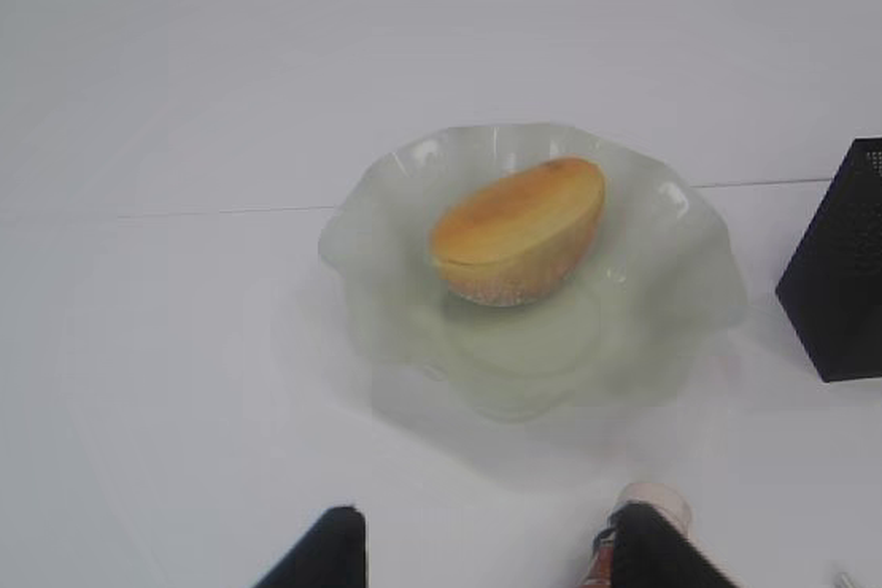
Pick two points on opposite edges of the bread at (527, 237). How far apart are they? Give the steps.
Physical size ≈ 6.5 cm
Endpoints: (500, 179), (551, 289)
Size in the image = √((551 - 500)² + (289 - 179)²) = 121 px
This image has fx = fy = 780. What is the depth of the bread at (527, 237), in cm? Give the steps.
Depth = focal length · physical size / size in the image = 780 · 6.5 / 121 = 41.9 cm
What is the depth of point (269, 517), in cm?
36.2
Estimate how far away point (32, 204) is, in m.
0.486
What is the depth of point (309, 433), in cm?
39.2
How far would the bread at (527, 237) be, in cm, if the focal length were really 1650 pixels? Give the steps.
Depth = focal length · physical size / size in the image = 1650 · 6.5 / 121 = 88.6 cm
